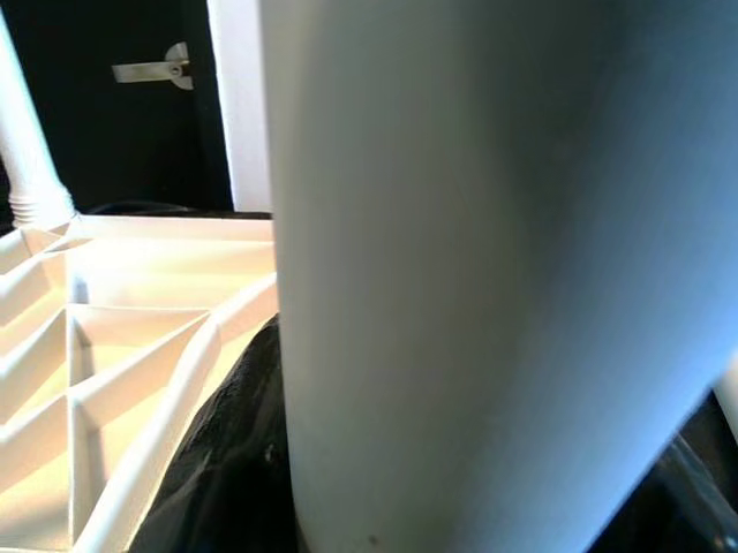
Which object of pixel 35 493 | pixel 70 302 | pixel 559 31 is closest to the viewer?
pixel 559 31

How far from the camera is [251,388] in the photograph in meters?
0.067

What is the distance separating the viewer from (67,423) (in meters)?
0.229

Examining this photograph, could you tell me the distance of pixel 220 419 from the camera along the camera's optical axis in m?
0.064

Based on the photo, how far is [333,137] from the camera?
46mm

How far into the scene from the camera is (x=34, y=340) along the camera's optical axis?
0.943ft

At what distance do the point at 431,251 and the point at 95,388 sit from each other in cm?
26.3

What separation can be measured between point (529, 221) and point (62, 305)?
0.379 metres

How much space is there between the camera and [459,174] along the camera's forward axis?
43mm

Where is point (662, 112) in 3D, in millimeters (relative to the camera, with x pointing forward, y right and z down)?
(40, 25, -14)

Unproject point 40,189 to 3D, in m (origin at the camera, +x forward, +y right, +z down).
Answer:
(0.443, -0.317, -0.081)

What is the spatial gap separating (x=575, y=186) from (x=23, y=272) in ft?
1.448

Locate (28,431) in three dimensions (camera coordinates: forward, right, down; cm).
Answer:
(22.3, -16.5, 7.7)

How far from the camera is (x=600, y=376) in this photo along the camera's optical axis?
0.167 ft

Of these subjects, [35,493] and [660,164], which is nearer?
[660,164]

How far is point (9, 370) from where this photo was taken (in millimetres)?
265

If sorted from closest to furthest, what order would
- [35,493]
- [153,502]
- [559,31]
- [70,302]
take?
[559,31], [153,502], [35,493], [70,302]

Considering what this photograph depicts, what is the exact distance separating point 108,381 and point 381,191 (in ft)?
0.866

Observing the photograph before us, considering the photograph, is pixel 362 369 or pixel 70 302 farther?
pixel 70 302

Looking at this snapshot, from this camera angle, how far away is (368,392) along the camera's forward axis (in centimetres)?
5.5

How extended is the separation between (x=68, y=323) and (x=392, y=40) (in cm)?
33.3

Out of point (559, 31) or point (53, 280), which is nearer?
point (559, 31)
